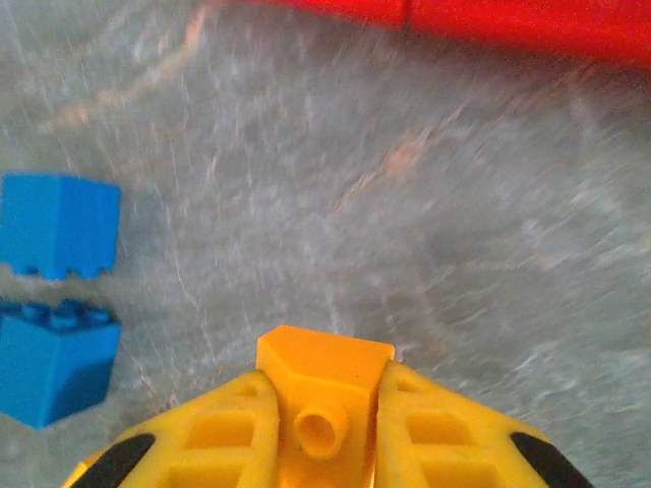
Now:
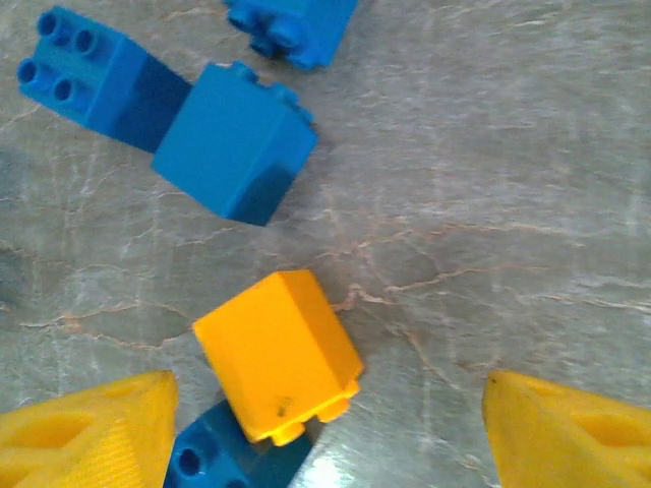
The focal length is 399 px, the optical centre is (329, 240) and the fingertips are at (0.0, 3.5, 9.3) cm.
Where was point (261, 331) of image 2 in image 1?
out of view
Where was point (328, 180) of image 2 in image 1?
[136, 355]
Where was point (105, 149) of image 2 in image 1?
out of view
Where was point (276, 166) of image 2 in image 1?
[80, 368]
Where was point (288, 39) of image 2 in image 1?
[56, 277]
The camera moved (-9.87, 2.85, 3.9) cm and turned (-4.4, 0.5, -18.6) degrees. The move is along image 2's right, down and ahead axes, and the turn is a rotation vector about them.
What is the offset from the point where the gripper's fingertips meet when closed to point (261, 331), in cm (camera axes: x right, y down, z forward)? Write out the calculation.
Match in image 1: out of view, so can't triangulate
Depth by eye ≈ 11.2 cm
Right of the camera = (x - centre x) · depth / focal length = (261 - 329) · 11.2 / 399 = -1.9 cm
Down from the camera = (y - centre y) · depth / focal length = (331 - 240) · 11.2 / 399 = 2.6 cm
From the fingertips = (right, down, depth) - fingertips = (-1.9, 2.6, 11.2) - (0.0, 3.5, 9.3) = (-1.9, -0.9, 1.9) cm
Between the fingers? no
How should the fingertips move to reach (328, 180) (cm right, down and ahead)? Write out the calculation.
Match in image 1: (136, 355)
Lens distortion: small
Without the rotation = (136, 355) rotated by (4.4, -0.5, 18.6) degrees = (113, 256)
Shift in x = 113 - 328 = -215 px
Pixels from centre = 113 - 329 = -216 px
Depth = (focal length · move right - pixels from centre · move ahead) / shift = (399 · (-9.87) - (-216) · 3.9) / (-215) = (-3938.13 - (-842.4)) / (-215) = -3095.73 / (-215) = 14.4 cm
Right of the camera = (x - centre x) · depth / focal length = (328 - 329) · 14.4 / 399 = 0.0 cm
Down from the camera = (y - centre y) · depth / focal length = (180 - 240) · 14.4 / 399 = -2.2 cm
From the fingertips = (right, down, depth) - fingertips = (0.0, -2.2, 14.4) - (0.0, 3.5, 9.3) = (0.0, -5.7, 5.1) cm
Between the fingers? no
